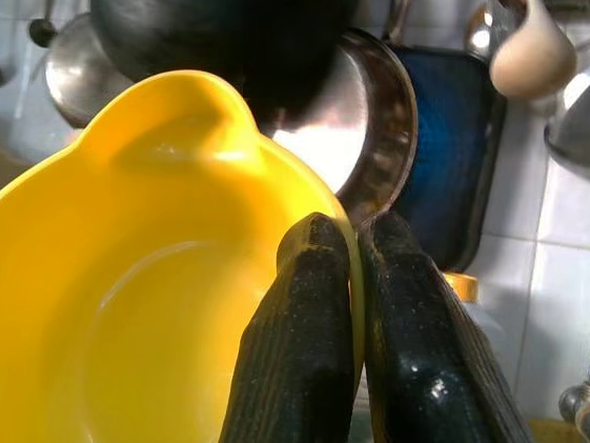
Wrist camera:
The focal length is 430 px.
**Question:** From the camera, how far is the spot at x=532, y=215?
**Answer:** 18.4 in.

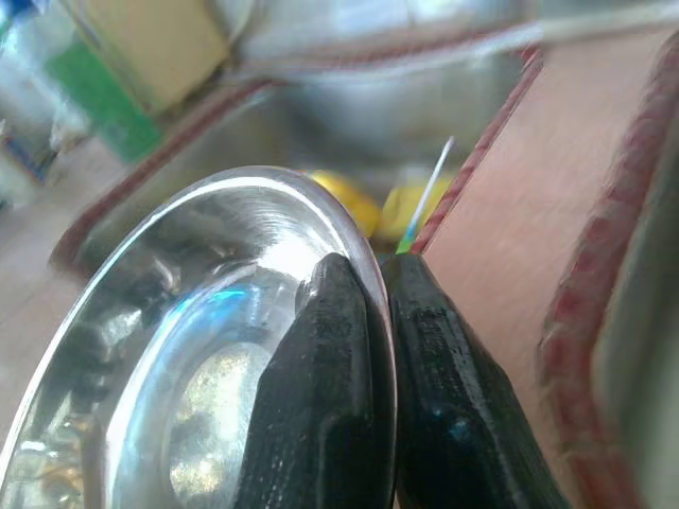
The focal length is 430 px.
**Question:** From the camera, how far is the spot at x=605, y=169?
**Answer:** 7.5 in.

